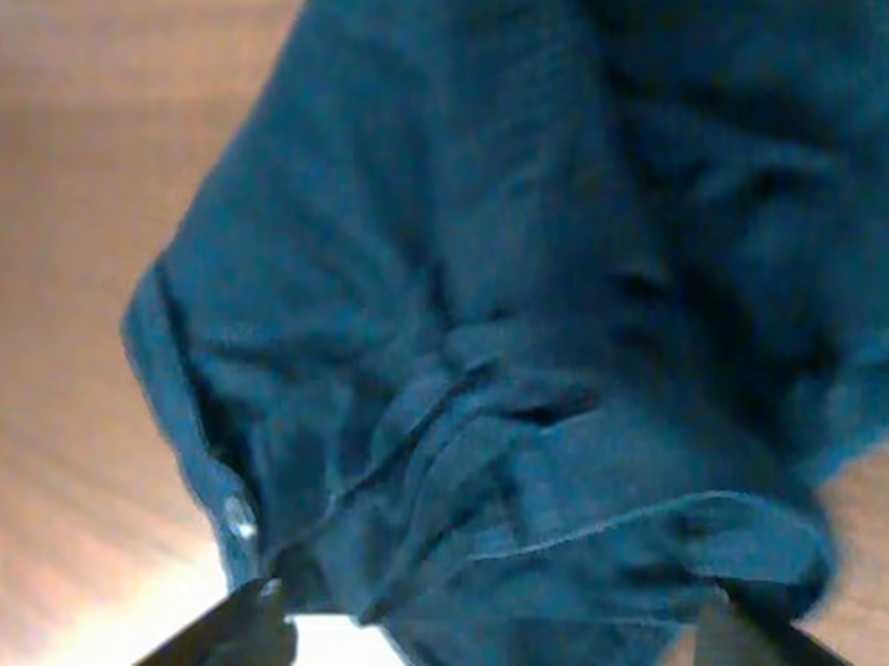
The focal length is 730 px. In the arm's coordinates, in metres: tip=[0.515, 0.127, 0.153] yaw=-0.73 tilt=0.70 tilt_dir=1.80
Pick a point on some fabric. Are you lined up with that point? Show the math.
Fabric: pixel (640, 196)
Spot straight below the gripper: (738, 471)
Offset right in the picture ≈ -0.037 m
Offset up in the picture ≈ 0.076 m
Picture right, in the arm's axes = (cos(yaw), sin(yaw)) = (cos(-0.73), sin(-0.73)) = (0.745, -0.667)
Picture up, in the arm's axes = (-sin(yaw), cos(yaw)) = (0.667, 0.745)
Move = offset right × picture right + offset up × picture up = -0.037 × (0.745, -0.667) + 0.076 × (0.667, 0.745) = (0.023, 0.081) m
Target = tip + move = (0.515, 0.127) + (0.023, 0.081) = (0.538, 0.208) m
Distance to move = √(0.023² + 0.081²) = 0.084 m
Lined up (within 0.02 m)? 0.084 ≥ 0.02, so no
